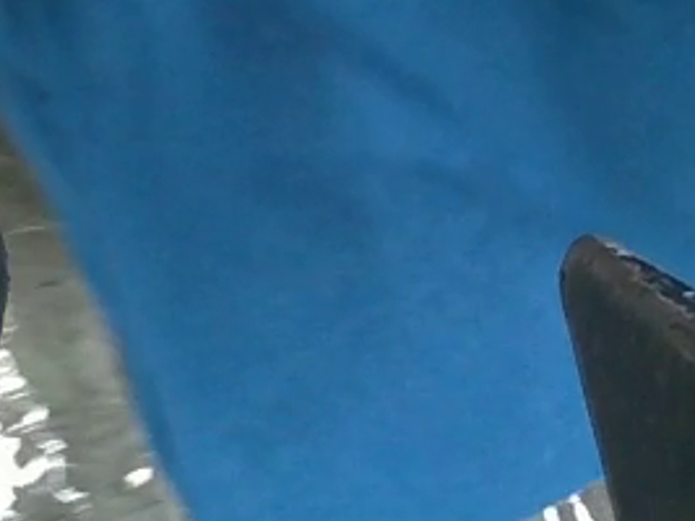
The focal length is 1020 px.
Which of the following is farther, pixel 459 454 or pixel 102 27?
pixel 459 454

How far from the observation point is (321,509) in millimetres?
273

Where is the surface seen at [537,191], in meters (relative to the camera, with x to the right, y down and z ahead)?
(0.050, -0.019, 0.269)

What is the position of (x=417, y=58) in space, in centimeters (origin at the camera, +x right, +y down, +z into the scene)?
(1.8, -5.1, 25.4)

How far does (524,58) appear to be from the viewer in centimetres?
26.3

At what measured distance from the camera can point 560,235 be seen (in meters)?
0.273

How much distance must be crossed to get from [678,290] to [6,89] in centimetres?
17.5

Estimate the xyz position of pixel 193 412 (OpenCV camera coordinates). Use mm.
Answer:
(-39, 38, 262)

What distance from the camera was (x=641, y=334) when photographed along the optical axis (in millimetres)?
123

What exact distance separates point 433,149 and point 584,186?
0.044 meters

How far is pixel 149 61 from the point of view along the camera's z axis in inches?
9.42

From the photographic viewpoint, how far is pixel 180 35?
0.239 meters

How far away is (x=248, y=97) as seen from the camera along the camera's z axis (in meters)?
0.246

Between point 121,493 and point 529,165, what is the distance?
139 millimetres

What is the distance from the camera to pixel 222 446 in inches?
10.42

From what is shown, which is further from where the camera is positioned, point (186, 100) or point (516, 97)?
point (516, 97)

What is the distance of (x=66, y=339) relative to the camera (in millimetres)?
263

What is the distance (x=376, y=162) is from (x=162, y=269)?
0.195 ft

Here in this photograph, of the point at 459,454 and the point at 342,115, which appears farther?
the point at 459,454

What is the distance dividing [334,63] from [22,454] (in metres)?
0.129

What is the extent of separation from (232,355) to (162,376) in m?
0.018
